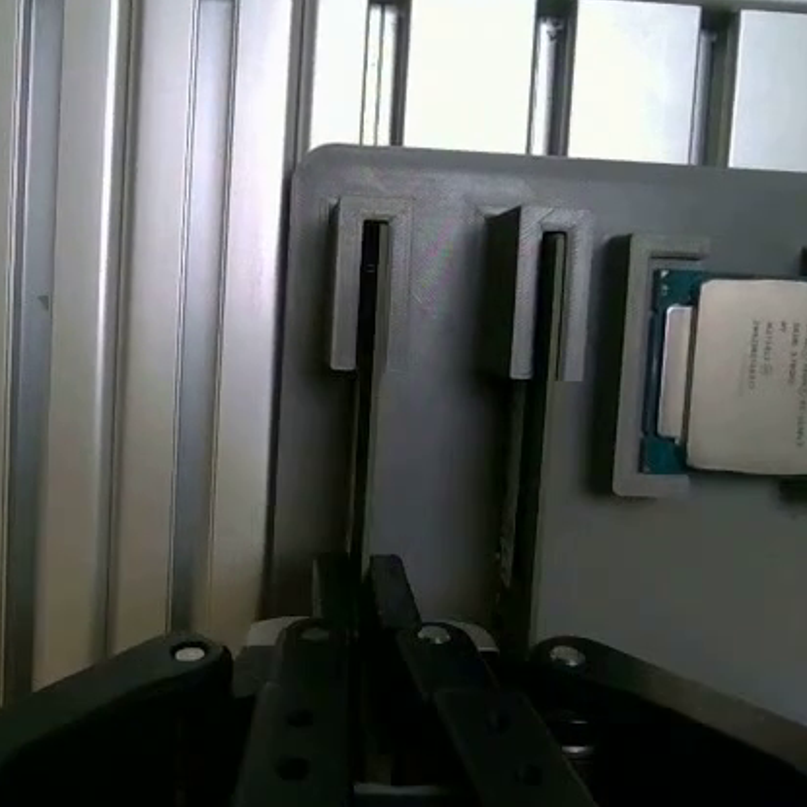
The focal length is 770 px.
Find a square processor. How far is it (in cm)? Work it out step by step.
Location: (767, 364)
Edge pixels: (760, 473), (770, 279)
Apparent span = √((770 − 760)² + (473 − 279)²) = 194 px
Actual span ≈ 4.2 cm
Depth = focal length × actual span / apparent span = 770 × 4.2 / 194 = 16.7 cm
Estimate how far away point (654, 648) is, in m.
0.18
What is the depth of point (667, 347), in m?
0.17
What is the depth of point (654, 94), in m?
0.18
